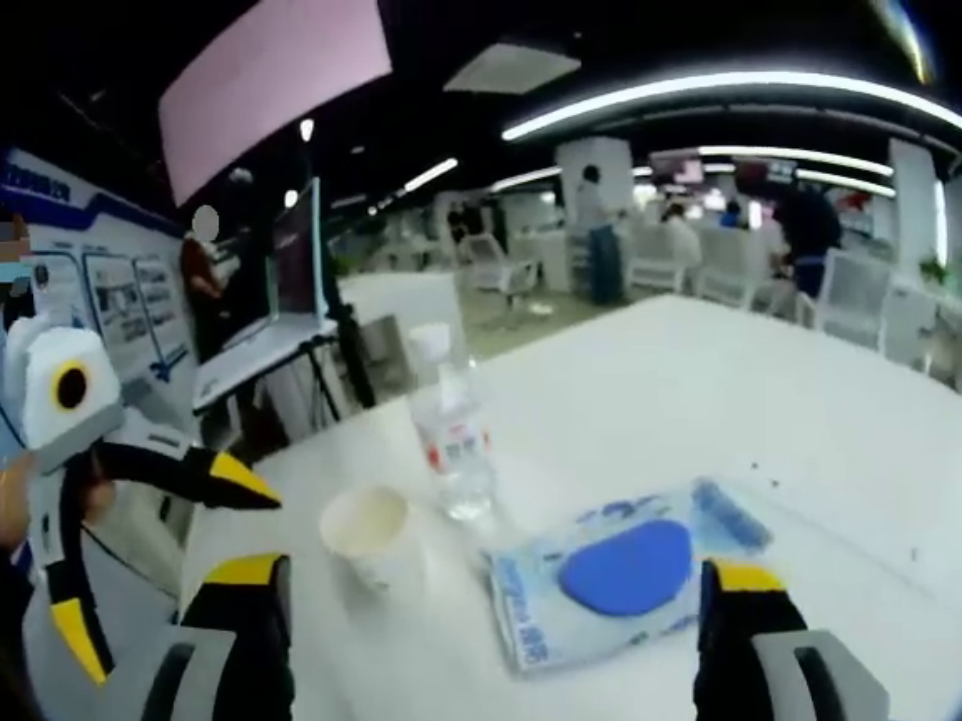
The physical width of the bottle comes out to 0.051 metres.
The paper cup is at a depth of 0.249 metres.
Going straight from the paper cup at (368, 526) to the bottle at (446, 409) covers 0.109 metres.
The distance from the camera to the bottle comes out to 0.260 metres.
